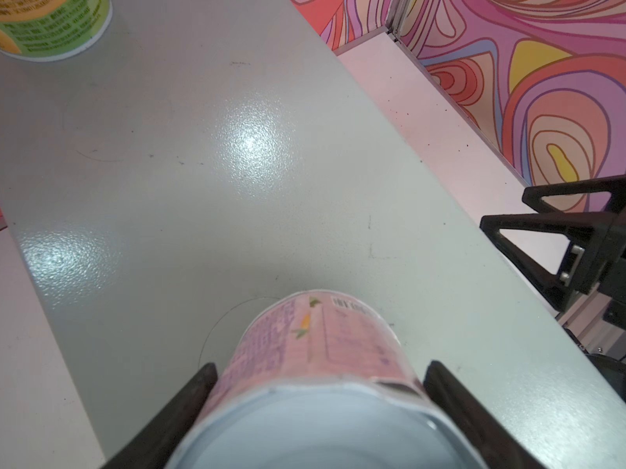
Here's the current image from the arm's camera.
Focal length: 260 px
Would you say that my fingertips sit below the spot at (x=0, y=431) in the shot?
no
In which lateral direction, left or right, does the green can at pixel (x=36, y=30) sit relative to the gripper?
left
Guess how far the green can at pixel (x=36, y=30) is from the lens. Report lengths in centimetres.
14.8
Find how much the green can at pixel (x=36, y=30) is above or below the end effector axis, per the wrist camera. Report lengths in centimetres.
11.6 up
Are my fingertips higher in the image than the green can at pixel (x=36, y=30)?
no
